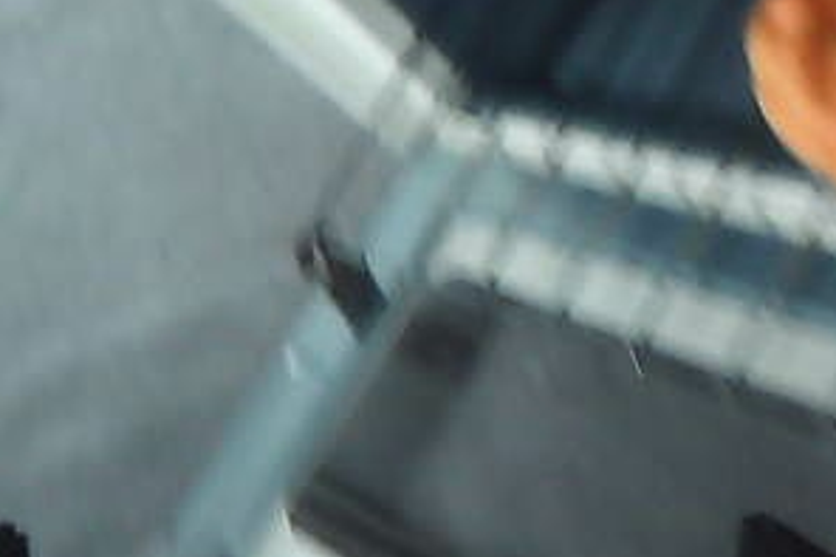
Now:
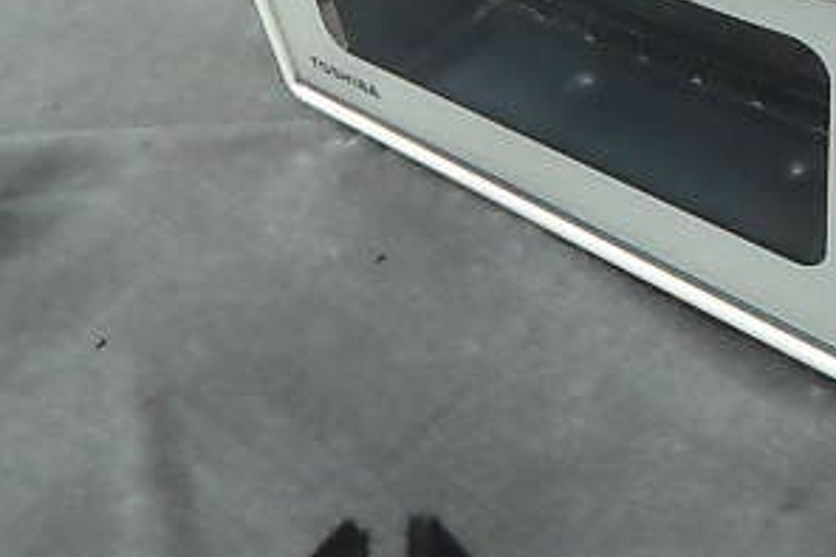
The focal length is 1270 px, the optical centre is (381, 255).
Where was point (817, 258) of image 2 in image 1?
out of view
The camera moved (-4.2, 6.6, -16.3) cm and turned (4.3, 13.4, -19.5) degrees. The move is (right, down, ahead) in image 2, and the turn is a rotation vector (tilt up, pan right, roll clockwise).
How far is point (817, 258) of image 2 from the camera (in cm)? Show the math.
Match in image 1: out of view, so can't triangulate
Depth by eye ≈ 38.0 cm
